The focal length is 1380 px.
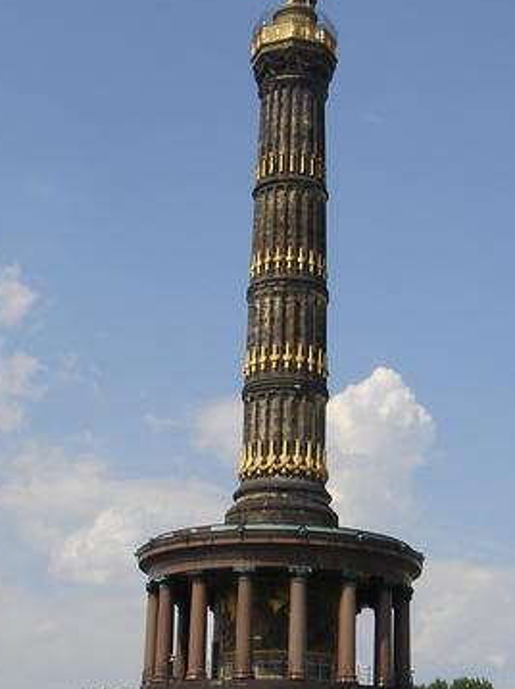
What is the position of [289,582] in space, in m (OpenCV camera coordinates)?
(0.95, 7.08, 41.22)

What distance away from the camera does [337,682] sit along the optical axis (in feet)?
130

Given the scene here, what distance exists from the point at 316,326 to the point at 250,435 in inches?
167

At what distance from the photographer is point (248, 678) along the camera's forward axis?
3937cm

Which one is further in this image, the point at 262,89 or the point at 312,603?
the point at 262,89

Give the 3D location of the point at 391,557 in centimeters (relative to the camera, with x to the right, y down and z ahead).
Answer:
(407, 646, 4192)

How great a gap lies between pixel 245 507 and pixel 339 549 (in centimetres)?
444

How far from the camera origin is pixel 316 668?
4060 cm

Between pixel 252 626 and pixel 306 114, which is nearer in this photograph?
pixel 252 626

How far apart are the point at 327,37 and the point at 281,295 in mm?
9838

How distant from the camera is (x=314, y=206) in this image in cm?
4716

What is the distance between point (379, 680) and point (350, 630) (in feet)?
8.43

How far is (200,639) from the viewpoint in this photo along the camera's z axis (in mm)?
40833

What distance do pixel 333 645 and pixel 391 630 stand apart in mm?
2194

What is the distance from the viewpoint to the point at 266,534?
132ft

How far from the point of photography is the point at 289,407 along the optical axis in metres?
44.9

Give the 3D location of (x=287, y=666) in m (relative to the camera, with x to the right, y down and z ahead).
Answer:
(0.87, 9.34, 40.04)

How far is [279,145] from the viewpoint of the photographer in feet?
156

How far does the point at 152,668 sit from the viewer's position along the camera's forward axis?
4323cm

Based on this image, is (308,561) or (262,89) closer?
(308,561)

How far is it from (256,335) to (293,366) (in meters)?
1.79
